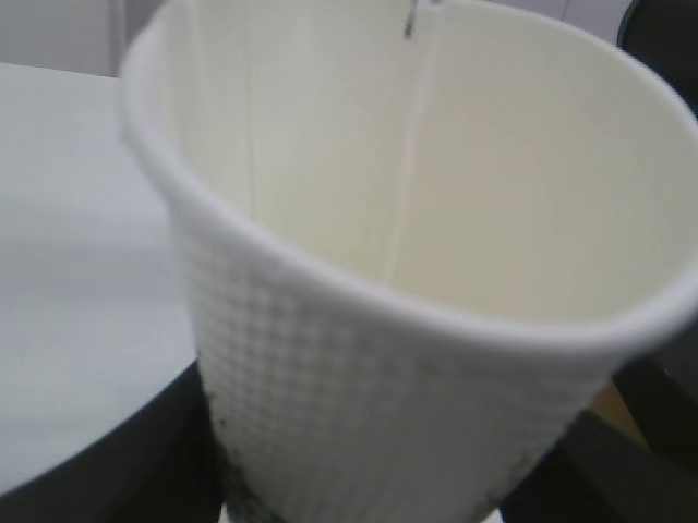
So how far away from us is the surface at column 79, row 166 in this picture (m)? Its depth is about 0.353 meters.
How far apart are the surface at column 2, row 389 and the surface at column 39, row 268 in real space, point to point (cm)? About 7.7 centimeters apart.
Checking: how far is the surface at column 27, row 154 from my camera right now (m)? About 0.349 meters from the camera.
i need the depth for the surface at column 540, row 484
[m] I'd estimate 0.074 meters.
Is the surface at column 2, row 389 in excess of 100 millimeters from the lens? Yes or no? yes
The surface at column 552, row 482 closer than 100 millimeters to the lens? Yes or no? yes
